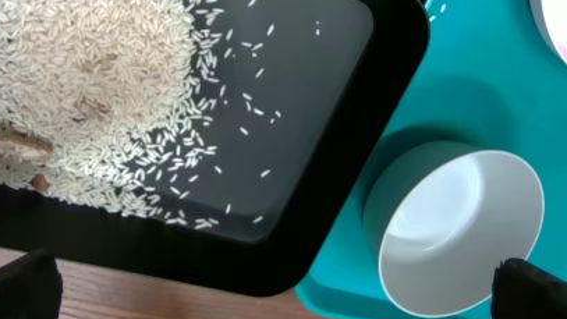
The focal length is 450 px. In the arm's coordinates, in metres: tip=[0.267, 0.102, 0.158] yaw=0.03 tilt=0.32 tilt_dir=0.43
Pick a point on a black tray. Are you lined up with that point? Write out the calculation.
Black tray: pixel (335, 80)
Where the gripper would land: (187, 80)
Offset right in the picture ~ 0.087 m
Offset up in the picture ~ -0.006 m
Picture right, in the arm's axes = (cos(yaw), sin(yaw)) = (cos(0.03), sin(0.03)) = (1.000, 0.030)
Picture up, in the arm's axes = (-sin(yaw), cos(yaw)) = (-0.030, 1.000)
Move = offset right * picture right + offset up * picture up = 0.087 * (1.000, 0.030) + (-0.006) * (-0.030, 1.000) = (0.087, -0.003) m
New position = tip + move = (0.267, 0.102) + (0.087, -0.003) = (0.354, 0.099) m
Length of the move = sqrt(0.087**2 + (-0.003)**2) = 0.087 m
Lined up (within 0.02 m)? 0.087 >= 0.02, so no
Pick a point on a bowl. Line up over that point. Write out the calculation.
Bowl: pixel (454, 199)
Where the gripper would land: (187, 80)
Offset right in the picture ~ 0.184 m
Offset up in the picture ~ -0.101 m
Picture right, in the arm's axes = (cos(yaw), sin(yaw)) = (cos(0.03), sin(0.03)) = (1.000, 0.030)
Picture up, in the arm's axes = (-sin(yaw), cos(yaw)) = (-0.030, 1.000)
Move = offset right * picture right + offset up * picture up = 0.184 * (1.000, 0.030) + (-0.101) * (-0.030, 1.000) = (0.187, -0.095) m
New position = tip + move = (0.267, 0.102) + (0.187, -0.095) = (0.454, 0.007) m
Length of the move = sqrt(0.187**2 + (-0.095)**2) = 0.210 m
Lined up to begin with (within 0.02 m)? 0.210 >= 0.02, so no
